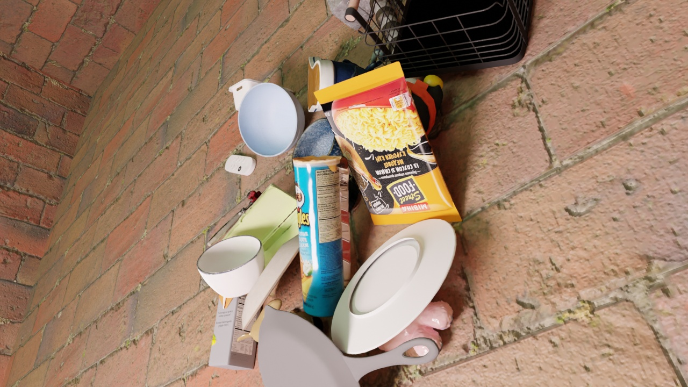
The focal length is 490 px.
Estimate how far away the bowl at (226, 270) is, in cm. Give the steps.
Opposite edges: (196, 265), (264, 265)
Actual size: about 11.8 cm
Size in the image = 264 - 196 = 68 px
Depth = focal length * actual size / size in the image = 490 * 11.8 / 68 = 85.0 cm
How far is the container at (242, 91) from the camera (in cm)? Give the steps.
Opposite edges: (260, 81), (235, 109)
Actual size: about 8.4 cm
Size in the image = sqrt((260 - 235)^2 + (109 - 81)^2) = 38 px
Depth = focal length * actual size / size in the image = 490 * 8.4 / 38 = 108.3 cm
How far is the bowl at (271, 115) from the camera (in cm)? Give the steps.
Opposite edges: (271, 83), (271, 157)
Actual size: about 15.4 cm
Size in the image = 157 - 83 = 74 px
Depth = focal length * actual size / size in the image = 490 * 15.4 / 74 = 102.0 cm
